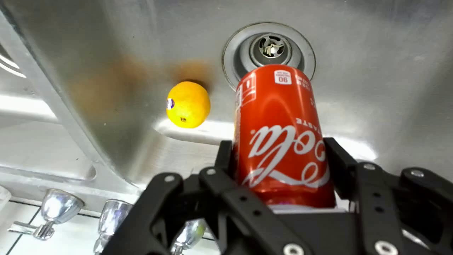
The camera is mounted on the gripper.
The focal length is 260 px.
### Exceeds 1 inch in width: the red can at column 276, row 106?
yes

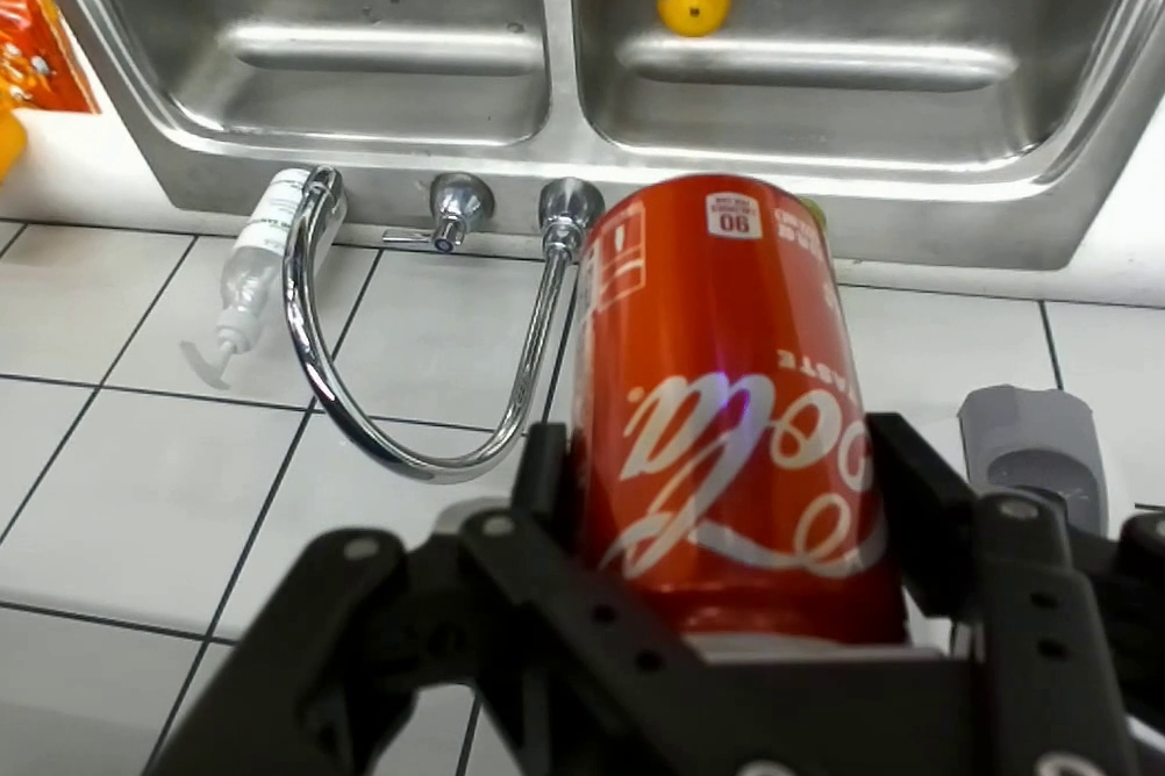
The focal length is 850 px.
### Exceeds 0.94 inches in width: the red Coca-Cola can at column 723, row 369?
yes

